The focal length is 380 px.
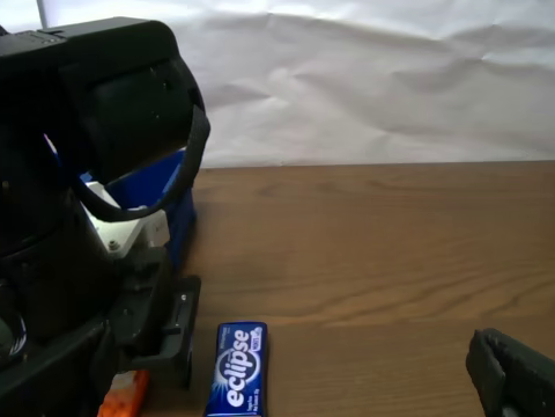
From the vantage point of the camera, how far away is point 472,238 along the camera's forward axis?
435mm

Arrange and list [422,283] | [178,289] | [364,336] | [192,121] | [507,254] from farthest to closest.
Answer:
[507,254]
[422,283]
[364,336]
[178,289]
[192,121]

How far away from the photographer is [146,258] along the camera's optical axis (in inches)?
8.63

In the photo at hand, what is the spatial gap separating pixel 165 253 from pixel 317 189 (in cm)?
35.6

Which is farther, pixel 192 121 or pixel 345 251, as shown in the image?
pixel 345 251

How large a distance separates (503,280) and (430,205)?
157mm

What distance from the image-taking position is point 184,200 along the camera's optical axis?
425 millimetres

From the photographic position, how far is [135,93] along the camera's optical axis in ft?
0.535

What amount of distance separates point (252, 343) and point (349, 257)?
165 millimetres

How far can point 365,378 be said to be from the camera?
0.277 m

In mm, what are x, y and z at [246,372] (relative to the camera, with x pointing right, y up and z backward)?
(-21, -112, -259)

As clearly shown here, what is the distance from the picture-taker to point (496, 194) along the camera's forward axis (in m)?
0.531

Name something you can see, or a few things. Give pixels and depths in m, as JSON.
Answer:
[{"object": "white sheet", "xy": [391, 81], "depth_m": 0.548}]

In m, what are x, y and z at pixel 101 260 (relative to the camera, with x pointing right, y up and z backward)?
(-0.090, -0.026, -0.197)

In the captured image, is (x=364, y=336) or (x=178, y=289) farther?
(x=364, y=336)

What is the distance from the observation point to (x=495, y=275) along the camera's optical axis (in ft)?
1.231

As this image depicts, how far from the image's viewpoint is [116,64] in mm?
159

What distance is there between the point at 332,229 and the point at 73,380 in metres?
0.391
